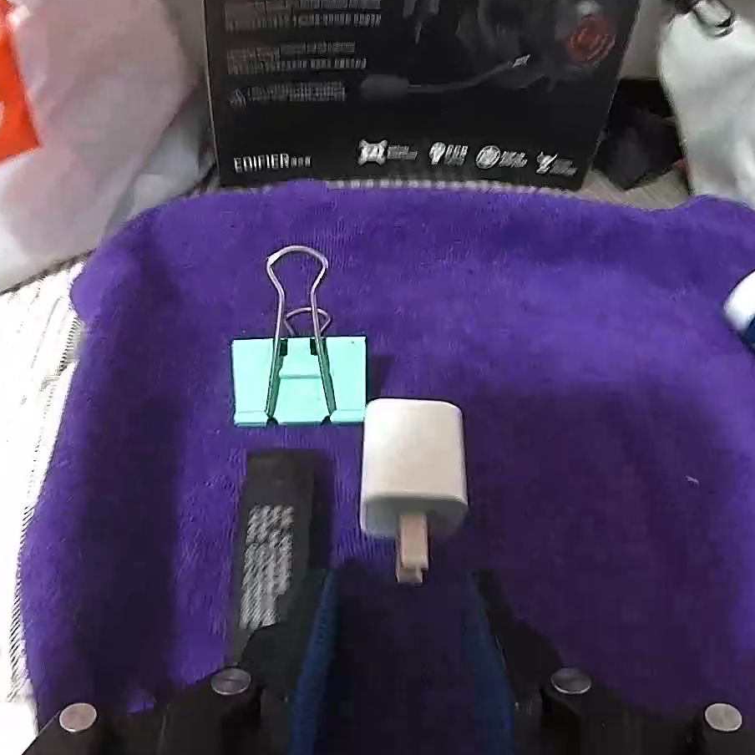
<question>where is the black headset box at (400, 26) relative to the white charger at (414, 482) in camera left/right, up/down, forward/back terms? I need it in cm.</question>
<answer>Left: 0 cm, up: 20 cm and forward: 5 cm</answer>
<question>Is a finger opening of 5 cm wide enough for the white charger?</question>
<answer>Yes</answer>
